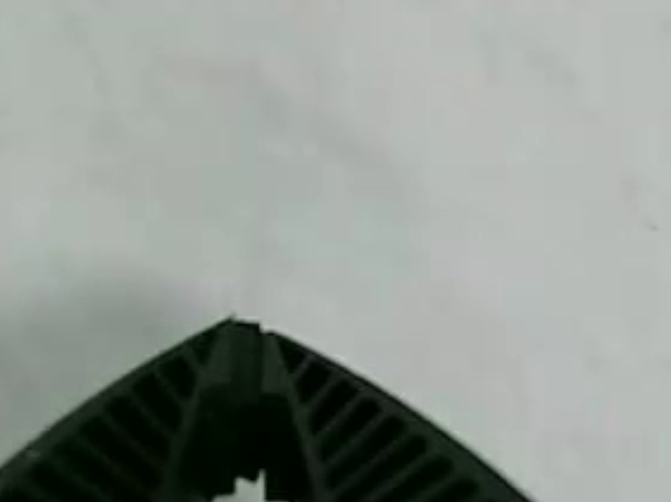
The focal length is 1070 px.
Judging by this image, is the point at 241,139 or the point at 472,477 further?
the point at 241,139

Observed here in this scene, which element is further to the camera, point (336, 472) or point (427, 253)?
point (427, 253)

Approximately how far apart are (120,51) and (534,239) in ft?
0.197

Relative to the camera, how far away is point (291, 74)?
5.55 inches

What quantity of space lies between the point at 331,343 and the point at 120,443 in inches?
1.53

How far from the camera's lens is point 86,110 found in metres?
0.142

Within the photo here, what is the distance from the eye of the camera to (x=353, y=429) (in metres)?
0.112

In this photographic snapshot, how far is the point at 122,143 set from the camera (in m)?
0.141

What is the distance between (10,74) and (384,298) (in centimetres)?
5.8

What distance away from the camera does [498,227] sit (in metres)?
0.139

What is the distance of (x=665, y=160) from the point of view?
0.138 m

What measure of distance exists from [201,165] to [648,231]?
58mm

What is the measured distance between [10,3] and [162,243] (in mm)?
39

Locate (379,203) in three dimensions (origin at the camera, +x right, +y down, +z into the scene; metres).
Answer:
(0.006, -0.006, 0.139)

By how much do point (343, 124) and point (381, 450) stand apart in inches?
1.95

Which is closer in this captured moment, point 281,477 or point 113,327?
point 281,477

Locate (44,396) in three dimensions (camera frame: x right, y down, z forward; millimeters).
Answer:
(-38, 19, 139)

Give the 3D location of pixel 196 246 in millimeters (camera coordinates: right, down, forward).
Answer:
(-18, -1, 140)

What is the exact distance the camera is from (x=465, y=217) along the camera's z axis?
13.9 centimetres

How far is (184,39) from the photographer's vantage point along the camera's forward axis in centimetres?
14.2

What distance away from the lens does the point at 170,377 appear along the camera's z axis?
0.118m
